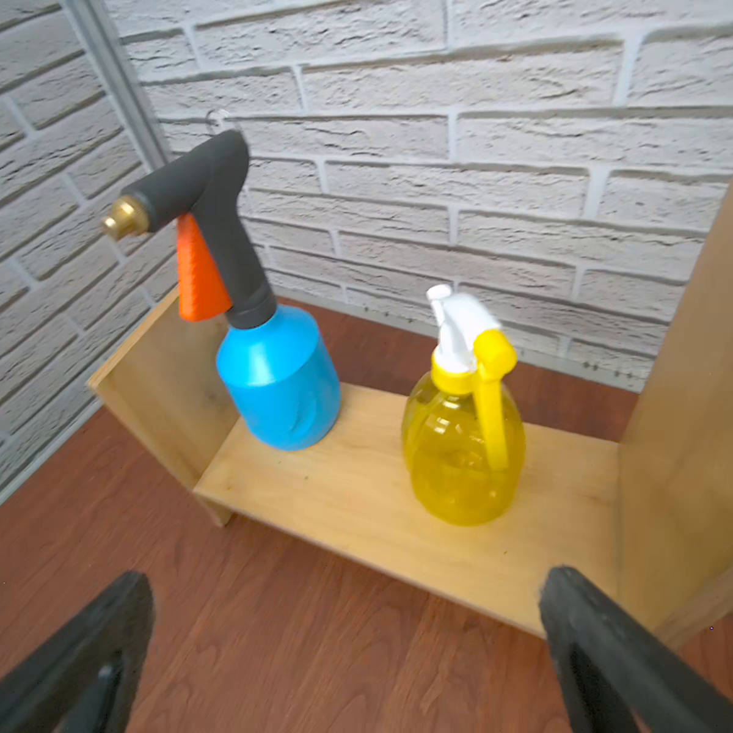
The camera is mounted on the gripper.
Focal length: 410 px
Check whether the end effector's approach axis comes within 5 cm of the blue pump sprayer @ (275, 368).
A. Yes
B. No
B
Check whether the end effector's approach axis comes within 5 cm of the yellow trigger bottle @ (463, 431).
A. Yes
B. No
B
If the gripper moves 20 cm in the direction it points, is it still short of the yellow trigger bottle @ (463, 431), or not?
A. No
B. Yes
A
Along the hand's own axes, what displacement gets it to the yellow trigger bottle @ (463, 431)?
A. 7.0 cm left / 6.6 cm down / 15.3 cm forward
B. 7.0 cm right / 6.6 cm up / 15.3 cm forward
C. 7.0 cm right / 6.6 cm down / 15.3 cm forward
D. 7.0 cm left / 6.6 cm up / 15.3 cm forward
C
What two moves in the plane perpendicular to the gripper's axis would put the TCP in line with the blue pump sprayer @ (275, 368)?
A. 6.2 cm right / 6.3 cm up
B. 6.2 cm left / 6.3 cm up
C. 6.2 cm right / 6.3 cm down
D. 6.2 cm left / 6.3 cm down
D
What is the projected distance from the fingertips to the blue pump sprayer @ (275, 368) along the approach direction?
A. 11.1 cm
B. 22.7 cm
B
